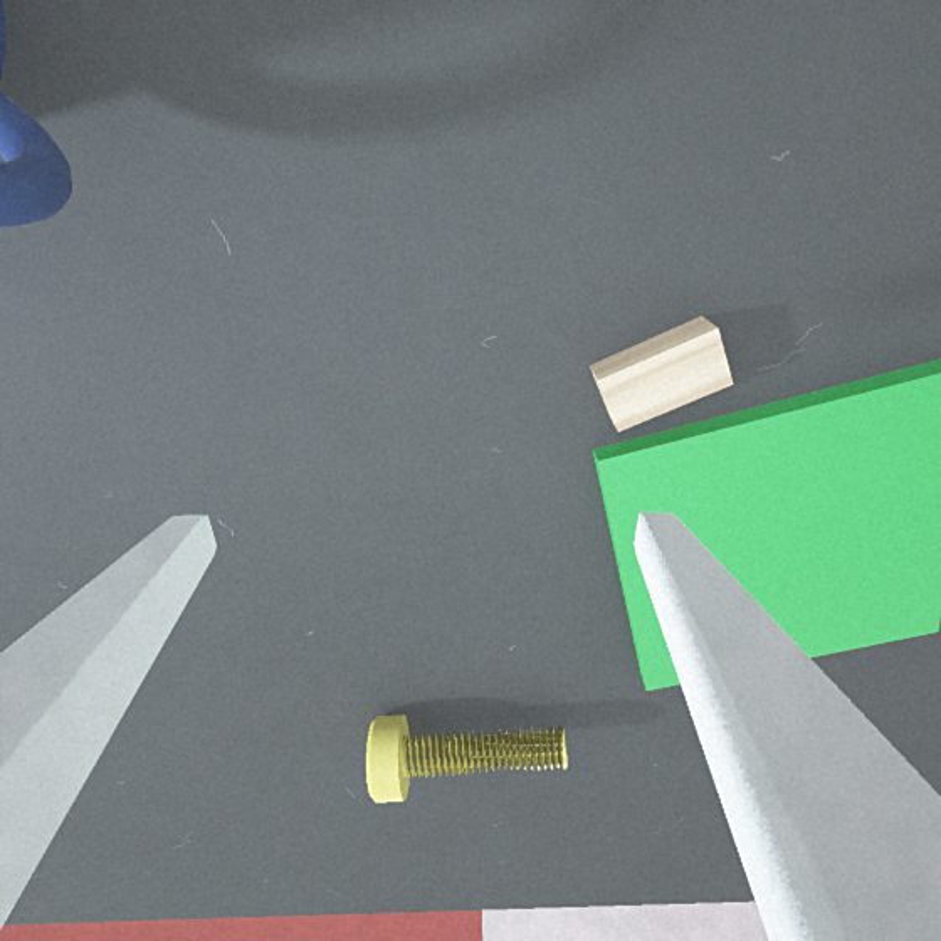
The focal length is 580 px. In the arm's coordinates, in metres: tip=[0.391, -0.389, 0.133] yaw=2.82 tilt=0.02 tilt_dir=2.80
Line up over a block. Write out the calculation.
Block: at (662, 373)
Where the gripper would land: (438, 374)
Error right in the picture ≈ 0.060 m
Error up in the picture ≈ 0.003 m
Picture right, in the arm's axes = (cos(yaw), sin(yaw)) = (cos(2.82), sin(2.82)) = (-0.949, 0.316)
Picture up, in the arm's axes = (-sin(yaw), cos(yaw)) = (-0.316, -0.949)
Move = error right · picture right + error up · picture up = 0.060 · (-0.949, 0.316) + 0.003 · (-0.316, -0.949) = (-0.058, 0.016) m
New position = tip + move = (0.391, -0.389) + (-0.058, 0.016) = (0.333, -0.373) m
Length of the move = √((-0.058)² + 0.016²) = 0.060 m
Lined up already (within 0.02 m)? 0.060 ≥ 0.02, so no
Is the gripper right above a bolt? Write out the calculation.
Bolt: at (449, 753)
Where the gripper would land: (438, 374)
Error right in the picture ≈ -0.002 m
Error up in the picture ≈ -0.147 m
Picture right, in the arm's axes = (cos(yaw), sin(yaw)) = (cos(2.82), sin(2.82)) = (-0.949, 0.316)
Picture up, in the arm's axes = (-sin(yaw), cos(yaw)) = (-0.316, -0.949)
Move = error right · picture right + error up · picture up = -0.002 · (-0.949, 0.316) + (-0.147) · (-0.316, -0.949) = (0.048, 0.139) m
New position = tip + move = (0.391, -0.389) + (0.048, 0.139) = (0.439, -0.250) m
Length of the move = √(0.048² + 0.139²) = 0.147 m
Lined up (within 0.02 m)? 0.147 ≥ 0.02, so no
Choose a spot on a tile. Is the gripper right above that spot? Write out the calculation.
Tile: at (797, 511)
Where the gripper would land: (438, 374)
Error right in the picture ≈ 0.111 m
Error up in the picture ≈ -0.045 m
Picture right, in the arm's axes = (cos(yaw), sin(yaw)) = (cos(2.82), sin(2.82)) = (-0.949, 0.316)
Picture up, in the arm's axes = (-sin(yaw), cos(yaw)) = (-0.316, -0.949)
Move = error right · picture right + error up · picture up = 0.111 · (-0.949, 0.316) + (-0.045) · (-0.316, -0.949) = (-0.091, 0.078) m
New position = tip + move = (0.391, -0.389) + (-0.091, 0.078) = (0.300, -0.311) m
Length of the move = √((-0.091)² + 0.078²) = 0.120 m
Lined up (within 0.02 m)? 0.120 ≥ 0.02, so no
